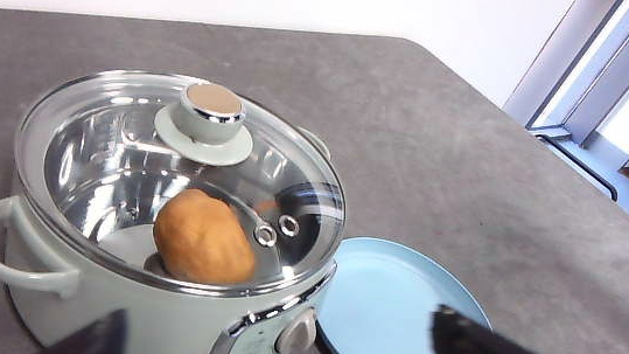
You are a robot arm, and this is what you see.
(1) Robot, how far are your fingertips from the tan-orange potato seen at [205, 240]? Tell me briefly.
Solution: Estimated at 260 mm.
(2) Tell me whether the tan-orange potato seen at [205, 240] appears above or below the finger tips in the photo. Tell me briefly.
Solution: In the photo, the tan-orange potato seen at [205, 240] is above the finger tips.
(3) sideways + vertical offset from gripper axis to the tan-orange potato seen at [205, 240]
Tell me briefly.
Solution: You'd move 55 mm to the left and 80 mm down.
